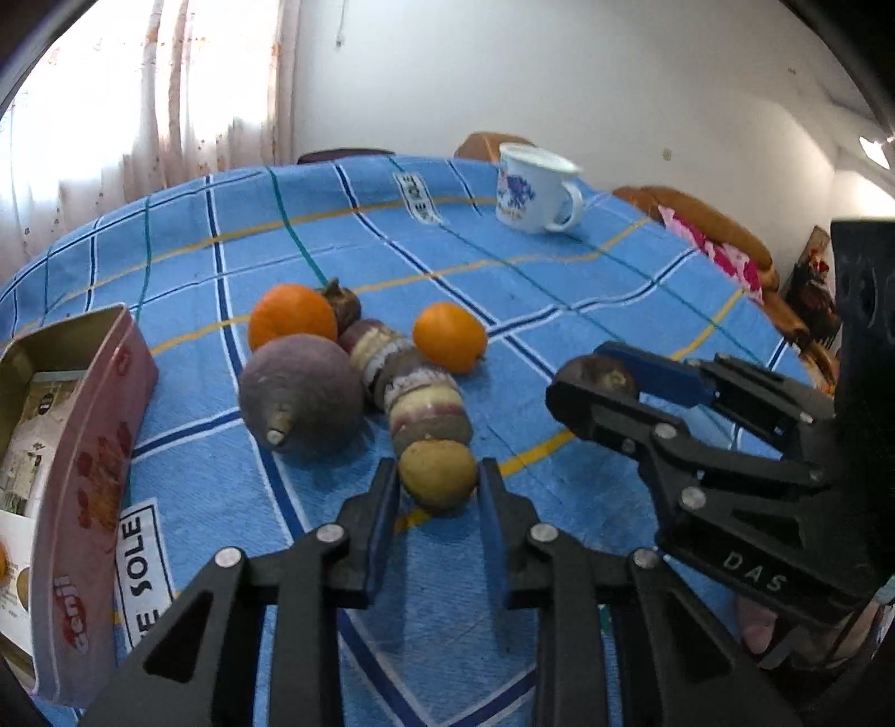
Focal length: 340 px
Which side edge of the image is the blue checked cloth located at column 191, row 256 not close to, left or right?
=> right
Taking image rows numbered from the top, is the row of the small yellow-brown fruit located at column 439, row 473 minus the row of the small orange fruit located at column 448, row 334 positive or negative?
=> positive
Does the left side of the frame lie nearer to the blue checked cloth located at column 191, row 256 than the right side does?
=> yes
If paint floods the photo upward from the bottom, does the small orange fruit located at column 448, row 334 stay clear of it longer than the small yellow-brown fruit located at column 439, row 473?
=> yes
